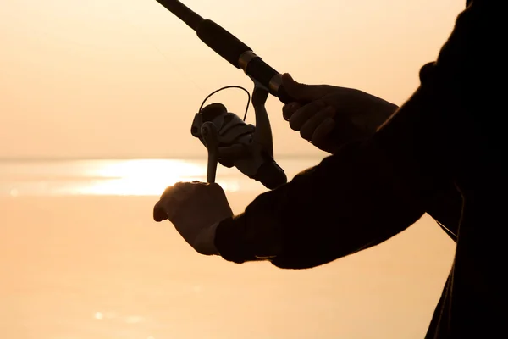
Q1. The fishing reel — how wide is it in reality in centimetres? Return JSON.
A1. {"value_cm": 8.6}

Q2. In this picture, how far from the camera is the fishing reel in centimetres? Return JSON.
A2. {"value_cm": 112.7}

